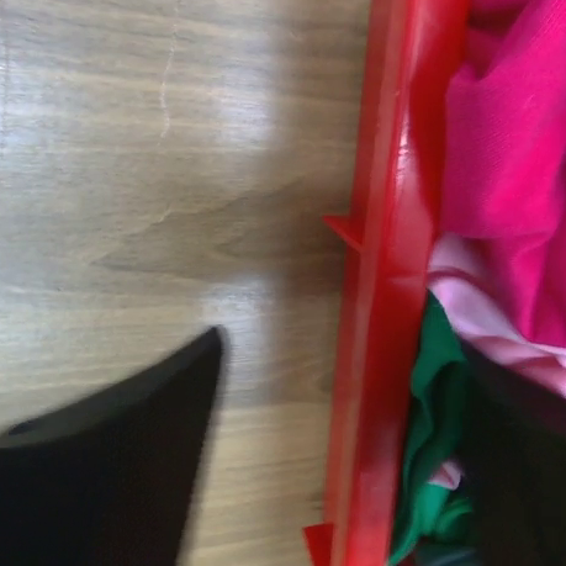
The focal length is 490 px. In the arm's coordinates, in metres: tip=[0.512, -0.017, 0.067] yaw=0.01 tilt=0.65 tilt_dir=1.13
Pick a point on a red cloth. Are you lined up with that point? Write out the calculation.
Red cloth: pixel (523, 162)
Going straight down, the gripper lands at: (327, 336)
Offset right in the image ≈ 0.029 m
Offset up in the image ≈ 0.055 m
Image right, in the arm's axes = (cos(yaw), sin(yaw)) = (cos(0.01), sin(0.01)) = (1.000, 0.010)
Image up, in the arm's axes = (-sin(yaw), cos(yaw)) = (-0.010, 1.000)
Move = offset right × image right + offset up × image up = 0.029 × (1.000, 0.010) + 0.055 × (-0.010, 1.000) = (0.028, 0.055) m
Goal = tip + move = (0.512, -0.017) + (0.028, 0.055) = (0.540, 0.038) m
Distance to move = √(0.028² + 0.055²) = 0.062 m
Lined up (within 0.02 m)? 0.062 ≥ 0.02, so no
